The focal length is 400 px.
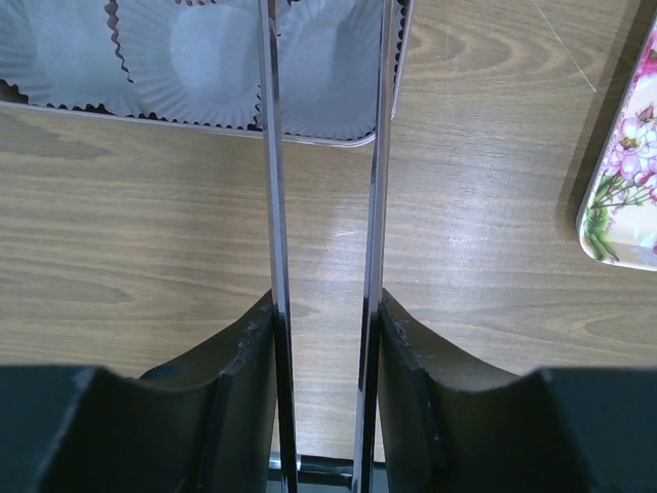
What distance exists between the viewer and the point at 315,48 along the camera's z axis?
0.208 metres

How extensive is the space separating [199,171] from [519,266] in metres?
0.208

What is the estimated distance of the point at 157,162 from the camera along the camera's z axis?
0.760 ft

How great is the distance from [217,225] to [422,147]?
5.16 inches

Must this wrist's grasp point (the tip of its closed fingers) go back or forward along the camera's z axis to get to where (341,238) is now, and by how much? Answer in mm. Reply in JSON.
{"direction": "forward", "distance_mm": 100}

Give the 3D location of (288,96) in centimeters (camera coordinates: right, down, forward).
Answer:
(-2.3, -8.3, 21.5)

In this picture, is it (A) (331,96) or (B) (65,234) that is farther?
(B) (65,234)

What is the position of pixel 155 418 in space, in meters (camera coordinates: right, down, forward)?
(-0.021, 0.020, 0.047)

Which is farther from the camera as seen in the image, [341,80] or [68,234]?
[68,234]

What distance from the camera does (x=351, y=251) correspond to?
253mm

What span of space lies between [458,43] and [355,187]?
0.094 m

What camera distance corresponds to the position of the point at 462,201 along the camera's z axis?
243 mm

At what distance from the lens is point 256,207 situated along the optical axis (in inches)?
9.53

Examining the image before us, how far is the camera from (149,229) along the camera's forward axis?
0.246 m

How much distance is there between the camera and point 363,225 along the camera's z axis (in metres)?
0.247

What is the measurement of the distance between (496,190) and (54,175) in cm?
26.2

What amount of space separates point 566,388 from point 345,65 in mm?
209

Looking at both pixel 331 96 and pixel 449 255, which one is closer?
pixel 331 96

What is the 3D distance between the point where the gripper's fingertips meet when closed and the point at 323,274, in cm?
10.9

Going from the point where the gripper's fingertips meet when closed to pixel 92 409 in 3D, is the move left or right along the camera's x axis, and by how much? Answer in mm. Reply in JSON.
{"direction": "left", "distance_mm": 21}

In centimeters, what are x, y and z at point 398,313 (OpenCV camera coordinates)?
(1.9, 1.8, 11.4)

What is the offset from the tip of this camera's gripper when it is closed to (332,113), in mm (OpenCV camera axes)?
(2, -92, 69)

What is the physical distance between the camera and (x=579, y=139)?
230mm

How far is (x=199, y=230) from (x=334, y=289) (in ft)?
0.303

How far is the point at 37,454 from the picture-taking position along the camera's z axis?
3.1cm
